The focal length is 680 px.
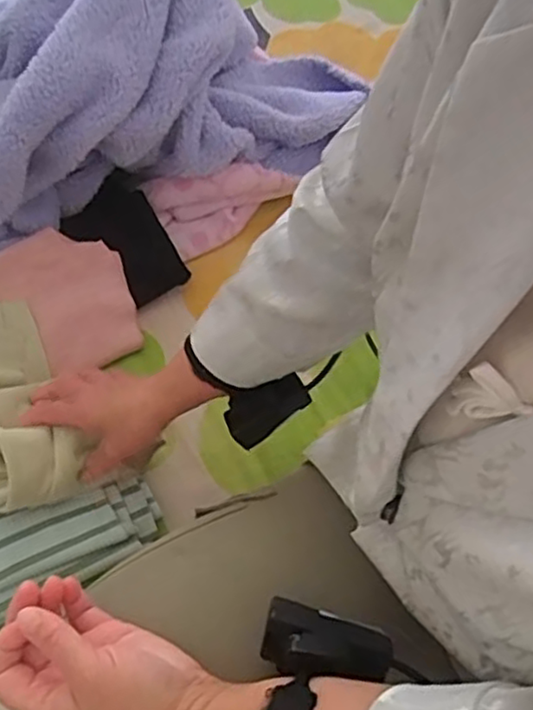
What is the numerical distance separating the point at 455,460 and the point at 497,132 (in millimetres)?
146

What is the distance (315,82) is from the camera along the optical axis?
0.839 m

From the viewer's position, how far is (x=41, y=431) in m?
0.556

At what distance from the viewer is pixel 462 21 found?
10.72 inches

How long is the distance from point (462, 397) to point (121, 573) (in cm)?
27.8

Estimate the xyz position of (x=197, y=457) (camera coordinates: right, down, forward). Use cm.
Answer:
(-7.0, 9.6, 64.0)

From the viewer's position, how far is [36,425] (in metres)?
0.563

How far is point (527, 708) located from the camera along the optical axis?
0.327 m

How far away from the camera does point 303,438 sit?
695 mm

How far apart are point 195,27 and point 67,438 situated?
436mm

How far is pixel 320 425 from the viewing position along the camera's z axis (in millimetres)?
698

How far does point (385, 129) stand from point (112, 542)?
392 mm

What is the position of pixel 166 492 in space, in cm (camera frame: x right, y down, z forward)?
(-9.6, 12.6, 61.9)

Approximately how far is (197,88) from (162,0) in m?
0.092

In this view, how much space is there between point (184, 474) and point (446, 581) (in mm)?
329

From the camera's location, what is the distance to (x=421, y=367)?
322 mm

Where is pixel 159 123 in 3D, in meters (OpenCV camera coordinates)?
(-0.112, -0.235, 0.670)

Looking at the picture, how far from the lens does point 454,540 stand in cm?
33.2
